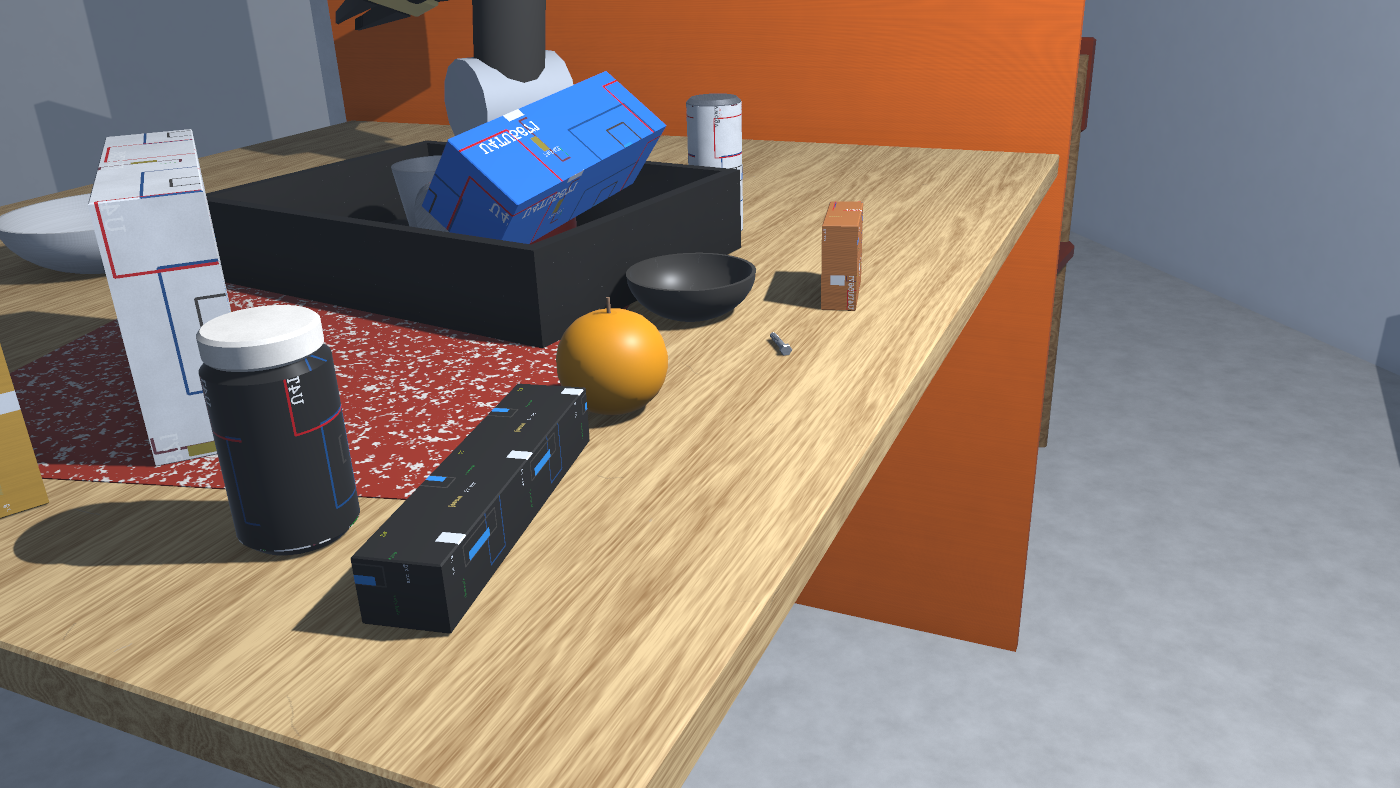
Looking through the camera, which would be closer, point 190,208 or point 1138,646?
point 190,208

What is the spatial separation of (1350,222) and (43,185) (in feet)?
13.000

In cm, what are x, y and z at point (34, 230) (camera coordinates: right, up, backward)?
(-65.5, 16.1, -106.0)

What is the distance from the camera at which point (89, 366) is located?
0.796m

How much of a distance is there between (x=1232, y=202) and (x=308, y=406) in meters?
3.176

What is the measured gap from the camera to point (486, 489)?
0.524 m

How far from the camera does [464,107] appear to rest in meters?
1.272

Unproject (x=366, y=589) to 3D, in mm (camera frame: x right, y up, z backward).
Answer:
(-148, -87, -477)

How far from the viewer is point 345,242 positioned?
0.874 meters

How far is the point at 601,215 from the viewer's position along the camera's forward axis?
3.584ft

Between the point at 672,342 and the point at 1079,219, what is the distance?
3419 mm

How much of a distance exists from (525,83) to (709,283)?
49.8 cm

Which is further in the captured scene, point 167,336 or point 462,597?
point 167,336

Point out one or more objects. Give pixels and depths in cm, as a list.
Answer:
- jar (278, 428): 51.2 cm

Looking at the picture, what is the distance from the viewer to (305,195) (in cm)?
105.9

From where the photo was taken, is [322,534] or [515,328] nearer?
[322,534]

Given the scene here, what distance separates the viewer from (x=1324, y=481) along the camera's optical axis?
216.9 centimetres

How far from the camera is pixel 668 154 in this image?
1.472 meters
